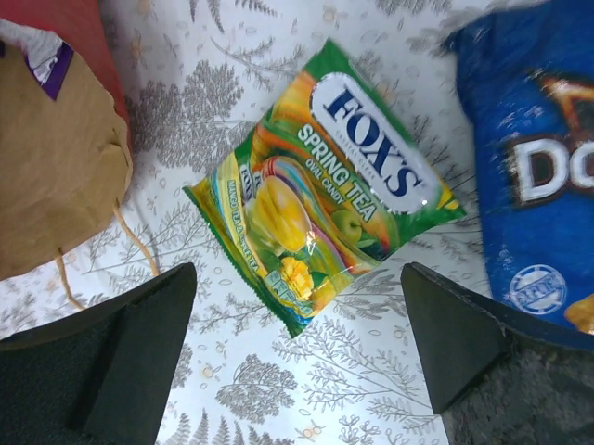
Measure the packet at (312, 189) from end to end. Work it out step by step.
Physical span: about 14.8 cm
Edge pixels: (228, 252), (400, 124)
Span in pixels = sqrt((400 - 228)^2 + (252 - 124)^2) = 214 px
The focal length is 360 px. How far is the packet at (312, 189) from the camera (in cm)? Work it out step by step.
Depth = focal length * physical span / span in pixels = 360 * 14.8 / 214 = 24.9 cm
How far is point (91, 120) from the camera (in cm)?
30.5
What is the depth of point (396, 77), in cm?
24.1
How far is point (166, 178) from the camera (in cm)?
30.1
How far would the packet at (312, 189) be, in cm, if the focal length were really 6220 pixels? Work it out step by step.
Depth = focal length * physical span / span in pixels = 6220 * 14.8 / 214 = 430.2 cm
